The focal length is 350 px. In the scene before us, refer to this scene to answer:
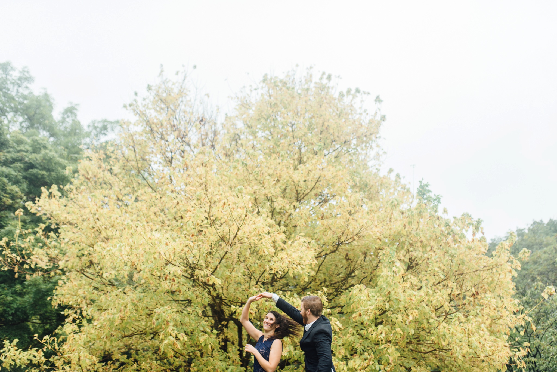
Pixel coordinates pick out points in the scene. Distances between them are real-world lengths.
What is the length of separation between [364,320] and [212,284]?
282 centimetres

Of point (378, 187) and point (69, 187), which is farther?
point (378, 187)

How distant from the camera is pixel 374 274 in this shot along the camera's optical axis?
822 cm

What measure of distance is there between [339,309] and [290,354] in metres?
1.79

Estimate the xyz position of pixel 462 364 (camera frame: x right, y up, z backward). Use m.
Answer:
(3.48, -3.38, -6.64)

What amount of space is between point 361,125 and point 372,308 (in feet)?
27.2

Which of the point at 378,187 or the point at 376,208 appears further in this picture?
the point at 378,187

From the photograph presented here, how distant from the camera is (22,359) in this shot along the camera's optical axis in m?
6.57

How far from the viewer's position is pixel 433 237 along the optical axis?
7.85 m

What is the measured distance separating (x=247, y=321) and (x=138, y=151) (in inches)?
354

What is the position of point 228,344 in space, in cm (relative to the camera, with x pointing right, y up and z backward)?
(-112, -355, -786)

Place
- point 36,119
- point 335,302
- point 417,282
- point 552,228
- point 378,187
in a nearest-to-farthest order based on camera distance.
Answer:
1. point 417,282
2. point 335,302
3. point 378,187
4. point 36,119
5. point 552,228

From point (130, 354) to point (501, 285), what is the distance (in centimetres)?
991

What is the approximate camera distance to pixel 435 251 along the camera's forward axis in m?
7.88

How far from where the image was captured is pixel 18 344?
14.2 metres

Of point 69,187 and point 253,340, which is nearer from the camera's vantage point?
point 253,340

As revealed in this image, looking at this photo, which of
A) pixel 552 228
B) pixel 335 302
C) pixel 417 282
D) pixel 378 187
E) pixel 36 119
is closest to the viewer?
pixel 417 282

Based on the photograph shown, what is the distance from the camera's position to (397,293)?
5.78 meters

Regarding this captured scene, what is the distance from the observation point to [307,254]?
6.07 m

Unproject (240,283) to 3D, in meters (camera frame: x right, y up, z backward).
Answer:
(-0.80, -2.07, -7.48)

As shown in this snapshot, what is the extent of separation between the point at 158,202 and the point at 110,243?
9.62 feet

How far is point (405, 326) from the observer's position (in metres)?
5.96

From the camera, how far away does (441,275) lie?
22.2ft
